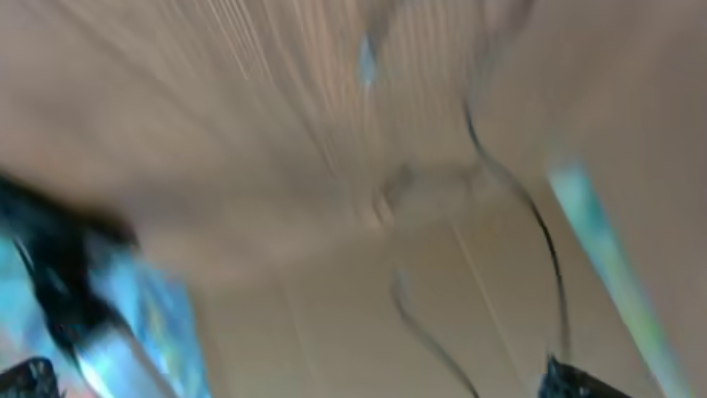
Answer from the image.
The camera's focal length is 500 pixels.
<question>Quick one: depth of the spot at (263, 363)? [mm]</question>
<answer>Approximately 1017 millimeters.</answer>
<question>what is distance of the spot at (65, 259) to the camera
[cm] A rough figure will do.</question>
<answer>It's about 50 centimeters away.</answer>
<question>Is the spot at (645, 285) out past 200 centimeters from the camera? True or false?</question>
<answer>False.</answer>
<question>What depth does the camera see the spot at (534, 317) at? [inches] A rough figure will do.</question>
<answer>Estimated at 40 inches.</answer>
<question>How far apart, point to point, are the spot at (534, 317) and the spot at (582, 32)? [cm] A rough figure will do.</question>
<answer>Approximately 62 centimeters.</answer>
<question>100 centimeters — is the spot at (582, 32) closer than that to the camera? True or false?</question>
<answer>True.</answer>
